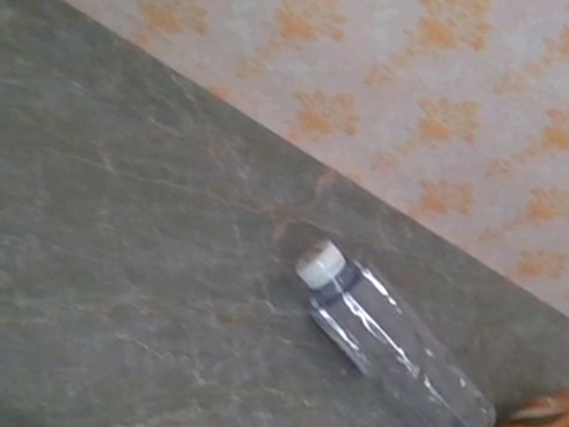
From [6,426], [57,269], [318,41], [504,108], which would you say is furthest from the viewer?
[504,108]

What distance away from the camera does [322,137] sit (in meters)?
0.56

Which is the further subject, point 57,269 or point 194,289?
point 194,289

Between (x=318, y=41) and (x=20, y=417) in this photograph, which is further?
(x=318, y=41)

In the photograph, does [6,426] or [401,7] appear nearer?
[6,426]

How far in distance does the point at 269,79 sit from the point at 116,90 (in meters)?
0.12

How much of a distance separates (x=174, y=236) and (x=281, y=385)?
4.69 inches

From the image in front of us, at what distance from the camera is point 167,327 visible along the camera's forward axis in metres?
0.41

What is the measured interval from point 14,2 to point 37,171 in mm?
117

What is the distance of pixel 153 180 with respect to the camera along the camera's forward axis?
0.45 metres

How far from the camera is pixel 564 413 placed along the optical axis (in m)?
0.56

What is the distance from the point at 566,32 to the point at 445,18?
8.0cm

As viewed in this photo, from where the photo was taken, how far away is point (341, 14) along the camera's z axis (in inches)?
18.09

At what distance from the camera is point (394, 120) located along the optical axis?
0.53 m

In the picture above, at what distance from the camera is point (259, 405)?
432 millimetres

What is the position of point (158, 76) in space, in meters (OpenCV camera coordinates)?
(-0.088, -0.096, 0.485)

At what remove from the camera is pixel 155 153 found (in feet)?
1.50

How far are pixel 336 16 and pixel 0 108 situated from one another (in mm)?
220

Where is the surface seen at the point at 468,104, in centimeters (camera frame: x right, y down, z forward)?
(13.6, -8.1, 51.2)

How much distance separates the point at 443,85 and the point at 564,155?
0.12 meters

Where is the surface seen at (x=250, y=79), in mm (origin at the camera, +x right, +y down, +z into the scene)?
(-25, -99, 513)

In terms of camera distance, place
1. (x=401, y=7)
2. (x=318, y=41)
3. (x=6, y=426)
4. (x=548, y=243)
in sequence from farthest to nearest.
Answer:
(x=548, y=243) > (x=318, y=41) > (x=401, y=7) > (x=6, y=426)

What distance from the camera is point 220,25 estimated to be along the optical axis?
0.48 metres
